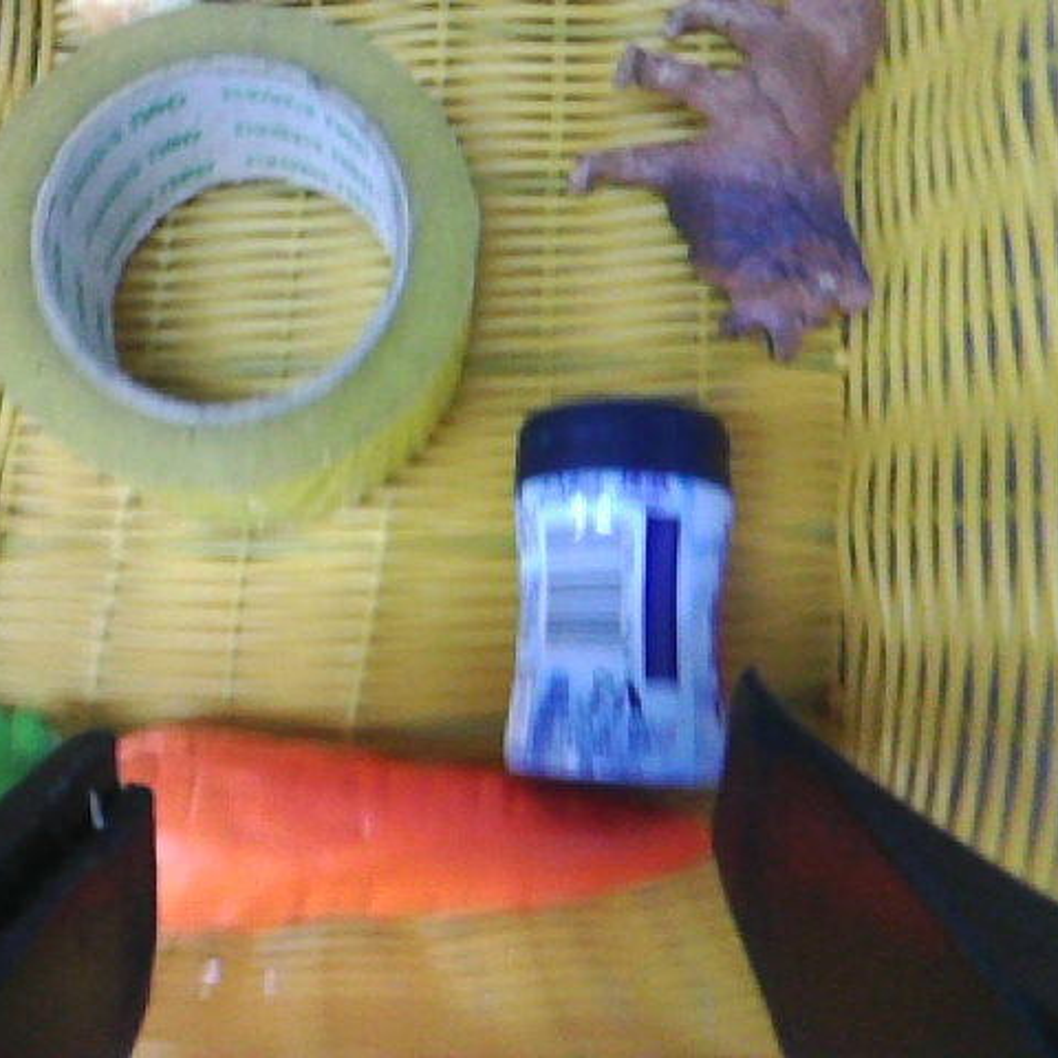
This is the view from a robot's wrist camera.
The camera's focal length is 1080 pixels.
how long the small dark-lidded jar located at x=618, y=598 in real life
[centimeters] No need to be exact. 8 centimeters
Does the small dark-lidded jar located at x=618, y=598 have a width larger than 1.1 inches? Yes
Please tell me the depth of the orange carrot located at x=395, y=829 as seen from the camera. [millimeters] 227 millimeters
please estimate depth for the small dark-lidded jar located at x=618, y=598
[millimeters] 224 millimeters
